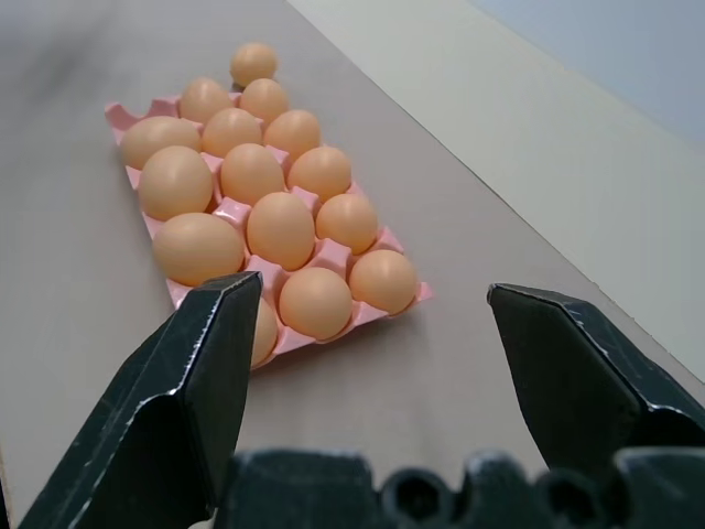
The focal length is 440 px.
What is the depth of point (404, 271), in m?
0.254
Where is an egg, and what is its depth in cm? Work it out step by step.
Location: (314, 298)
Opposite edges: (282, 289), (350, 314)
Size in the image = √((350 - 282)² + (314 - 289)²) = 72 px
Real size ≈ 3.9 cm
Depth = focal length × real size / size in the image = 440 × 3.9 / 72 = 23.8 cm
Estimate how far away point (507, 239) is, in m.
0.353
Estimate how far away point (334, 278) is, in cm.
23.3
